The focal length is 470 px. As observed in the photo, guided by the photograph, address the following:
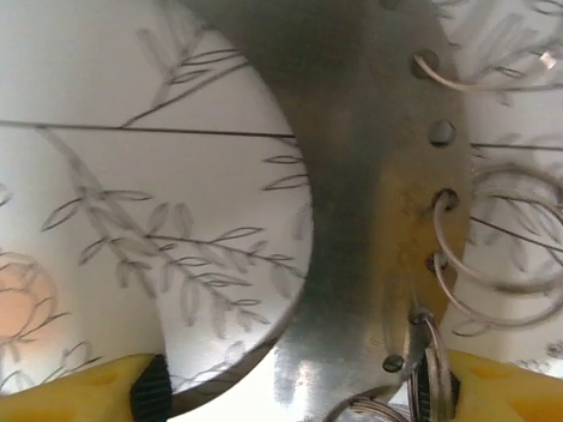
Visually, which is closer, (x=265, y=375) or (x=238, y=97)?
(x=238, y=97)

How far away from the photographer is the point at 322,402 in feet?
0.320

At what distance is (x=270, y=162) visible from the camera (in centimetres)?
7.8

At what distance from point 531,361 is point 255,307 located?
0.058 m

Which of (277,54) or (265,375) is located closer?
(277,54)

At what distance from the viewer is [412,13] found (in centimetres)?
7.0

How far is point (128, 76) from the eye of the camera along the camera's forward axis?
72 mm

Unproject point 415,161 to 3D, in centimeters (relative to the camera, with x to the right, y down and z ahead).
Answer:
(2.3, -0.8, 7.9)

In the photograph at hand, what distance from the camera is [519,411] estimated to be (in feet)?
0.233

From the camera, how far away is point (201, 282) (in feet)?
0.284

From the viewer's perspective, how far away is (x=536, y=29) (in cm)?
7.1

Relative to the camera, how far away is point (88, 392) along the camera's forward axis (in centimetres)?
7.5

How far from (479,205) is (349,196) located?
2.3cm

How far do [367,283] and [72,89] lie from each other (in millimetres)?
60

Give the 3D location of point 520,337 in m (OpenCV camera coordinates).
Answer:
(0.048, 0.025, 0.093)

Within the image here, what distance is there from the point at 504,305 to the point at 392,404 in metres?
0.031

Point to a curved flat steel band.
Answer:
[362,137]
